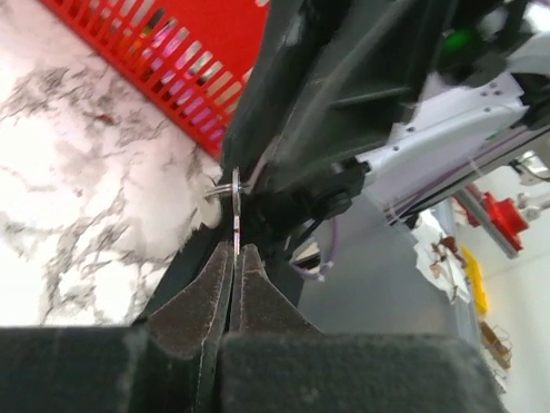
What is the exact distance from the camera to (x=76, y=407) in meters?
0.030

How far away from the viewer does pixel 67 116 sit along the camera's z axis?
419mm

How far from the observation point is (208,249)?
0.471m

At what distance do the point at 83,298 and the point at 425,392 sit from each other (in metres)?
0.356

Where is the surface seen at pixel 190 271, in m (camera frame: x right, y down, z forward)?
(-0.086, 0.065, 0.440)

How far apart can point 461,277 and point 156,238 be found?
2.366 ft

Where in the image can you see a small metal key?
(235, 218)

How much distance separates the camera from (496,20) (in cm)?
27.5

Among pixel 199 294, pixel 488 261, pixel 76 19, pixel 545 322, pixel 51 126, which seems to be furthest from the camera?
pixel 488 261

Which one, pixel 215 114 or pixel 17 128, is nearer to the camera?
pixel 17 128

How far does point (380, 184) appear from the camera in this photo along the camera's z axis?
825mm

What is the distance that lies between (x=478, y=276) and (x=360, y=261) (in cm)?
273.3

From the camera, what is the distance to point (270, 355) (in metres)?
0.033

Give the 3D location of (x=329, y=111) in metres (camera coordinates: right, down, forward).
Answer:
(0.020, -0.035, 0.162)

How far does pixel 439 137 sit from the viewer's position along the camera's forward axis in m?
0.469

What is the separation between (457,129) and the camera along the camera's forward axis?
1.537 feet

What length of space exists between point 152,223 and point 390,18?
33.4 cm

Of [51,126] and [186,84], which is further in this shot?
[186,84]
